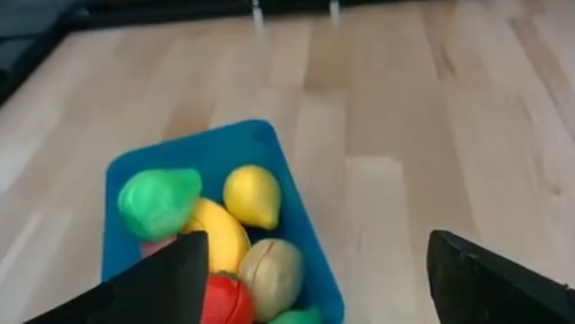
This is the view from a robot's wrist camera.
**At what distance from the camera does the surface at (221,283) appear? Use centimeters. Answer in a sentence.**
In camera coordinates, the surface at (221,283) has a depth of 22.9 centimeters.

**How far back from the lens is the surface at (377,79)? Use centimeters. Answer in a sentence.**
From where the picture was taken, the surface at (377,79) is about 46.8 centimeters away.

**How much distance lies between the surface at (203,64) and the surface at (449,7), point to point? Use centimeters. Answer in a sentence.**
Taking depth into account, the surface at (203,64) and the surface at (449,7) are 32.4 centimeters apart.

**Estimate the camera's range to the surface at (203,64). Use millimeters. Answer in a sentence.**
The estimated depth of the surface at (203,64) from the camera is 543 millimeters.

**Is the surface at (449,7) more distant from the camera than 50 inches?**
no

